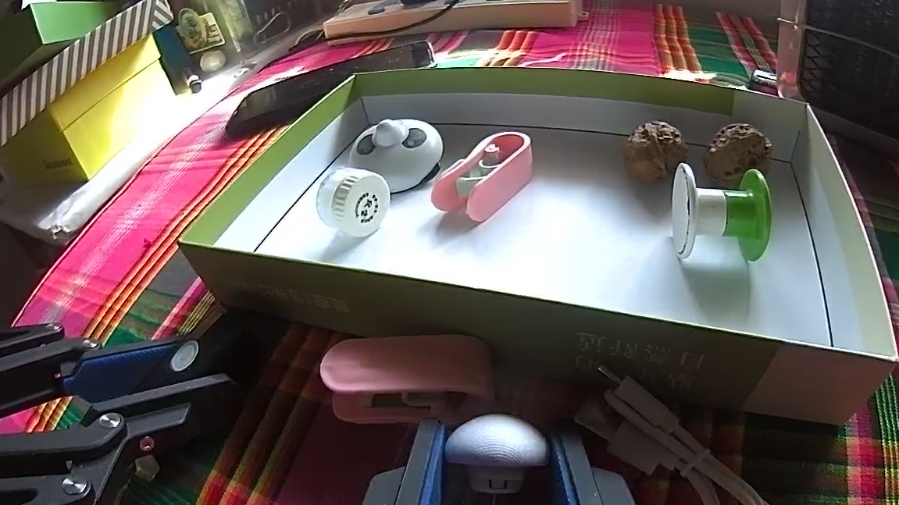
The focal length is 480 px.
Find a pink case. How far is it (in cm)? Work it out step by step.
Pixel: (410, 381)
Opposite edges: (324, 384), (494, 376)
Span in pixels = √((494 - 324)² + (384 - 376)²) = 170 px
True span ≈ 4.6 cm
Distance = focal length × true span / span in pixels = 480 × 4.6 / 170 = 13.0 cm
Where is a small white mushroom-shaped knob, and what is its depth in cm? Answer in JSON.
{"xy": [495, 442], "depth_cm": 10.7}
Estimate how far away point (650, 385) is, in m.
0.127
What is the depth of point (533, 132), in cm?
23.3
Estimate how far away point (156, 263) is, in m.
0.217
